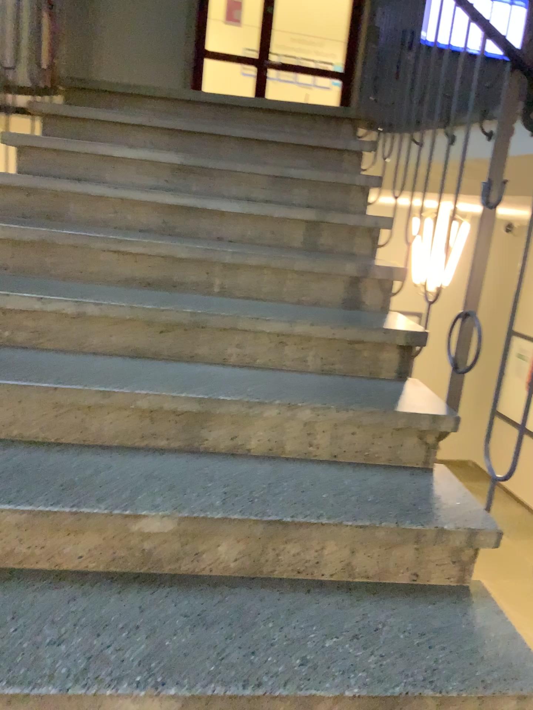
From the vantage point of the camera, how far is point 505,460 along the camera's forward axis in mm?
1429

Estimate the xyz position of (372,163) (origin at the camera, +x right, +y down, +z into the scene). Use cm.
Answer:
(54, -93, 299)

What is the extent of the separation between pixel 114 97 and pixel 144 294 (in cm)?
176

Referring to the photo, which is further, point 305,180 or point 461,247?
point 305,180

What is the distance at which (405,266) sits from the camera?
86.4 inches

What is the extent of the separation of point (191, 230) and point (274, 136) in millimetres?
857

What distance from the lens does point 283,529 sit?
1.31m

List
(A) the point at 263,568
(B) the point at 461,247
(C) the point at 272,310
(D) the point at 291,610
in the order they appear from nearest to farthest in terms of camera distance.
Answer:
1. (D) the point at 291,610
2. (A) the point at 263,568
3. (B) the point at 461,247
4. (C) the point at 272,310

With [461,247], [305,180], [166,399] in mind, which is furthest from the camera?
[305,180]

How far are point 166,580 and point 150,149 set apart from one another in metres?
1.95

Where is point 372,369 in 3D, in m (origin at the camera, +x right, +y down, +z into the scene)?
(0.34, 0.07, 1.87)

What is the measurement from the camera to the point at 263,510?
4.29ft

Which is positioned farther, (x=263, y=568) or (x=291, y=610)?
(x=263, y=568)

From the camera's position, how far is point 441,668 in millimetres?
1127

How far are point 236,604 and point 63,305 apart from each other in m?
0.99

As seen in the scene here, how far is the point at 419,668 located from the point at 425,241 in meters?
1.29

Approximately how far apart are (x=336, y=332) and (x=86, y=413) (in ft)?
2.52

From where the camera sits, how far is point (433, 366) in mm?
1788

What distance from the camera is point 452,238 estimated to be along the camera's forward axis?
177cm

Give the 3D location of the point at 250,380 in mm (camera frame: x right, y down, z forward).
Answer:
(-45, 94, 1689)

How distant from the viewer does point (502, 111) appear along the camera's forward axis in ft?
4.94

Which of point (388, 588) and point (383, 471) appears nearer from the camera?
point (388, 588)

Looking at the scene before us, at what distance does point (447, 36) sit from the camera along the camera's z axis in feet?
6.07
